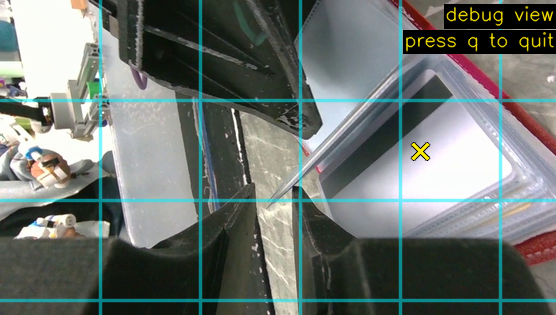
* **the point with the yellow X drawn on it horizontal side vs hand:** Right
